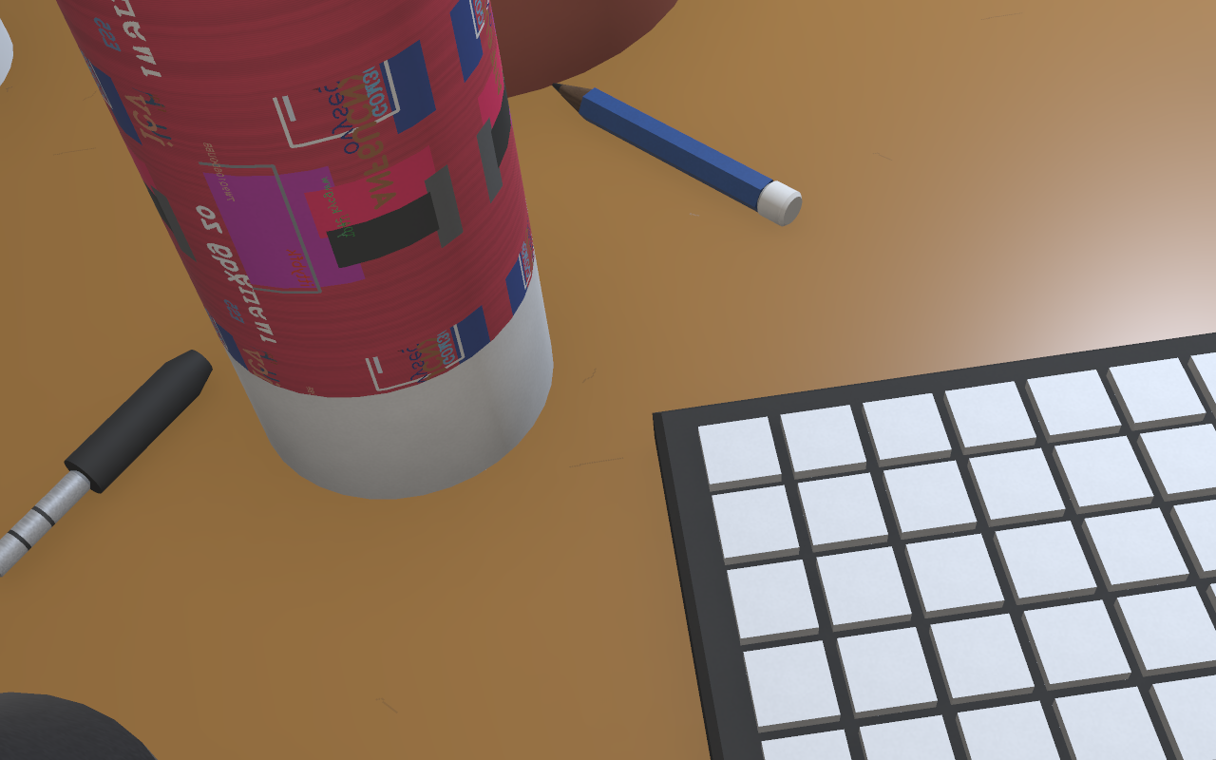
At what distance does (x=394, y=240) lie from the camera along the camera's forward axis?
0.822 ft

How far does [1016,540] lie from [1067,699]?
36mm

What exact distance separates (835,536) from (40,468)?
197mm

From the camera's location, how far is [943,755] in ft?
0.806

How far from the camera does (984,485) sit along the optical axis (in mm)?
282

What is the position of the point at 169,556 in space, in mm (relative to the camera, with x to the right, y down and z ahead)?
(-103, 42, 308)

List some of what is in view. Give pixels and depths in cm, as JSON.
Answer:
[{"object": "plug", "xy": [111, 448], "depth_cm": 31.6}]

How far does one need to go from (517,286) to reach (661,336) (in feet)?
0.195

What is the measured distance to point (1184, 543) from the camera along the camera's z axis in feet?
0.894

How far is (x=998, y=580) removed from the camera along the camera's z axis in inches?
10.66

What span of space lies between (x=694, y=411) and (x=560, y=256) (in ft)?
0.248

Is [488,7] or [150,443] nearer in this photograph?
[488,7]

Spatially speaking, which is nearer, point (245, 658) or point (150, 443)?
point (245, 658)

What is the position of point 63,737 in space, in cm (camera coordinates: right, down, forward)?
(-6.7, 4.4, 16.2)

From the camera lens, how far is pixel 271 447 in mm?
326

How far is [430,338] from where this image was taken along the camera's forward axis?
27.4cm

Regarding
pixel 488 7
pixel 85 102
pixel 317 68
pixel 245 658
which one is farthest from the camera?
pixel 85 102

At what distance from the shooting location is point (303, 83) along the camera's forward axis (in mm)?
218
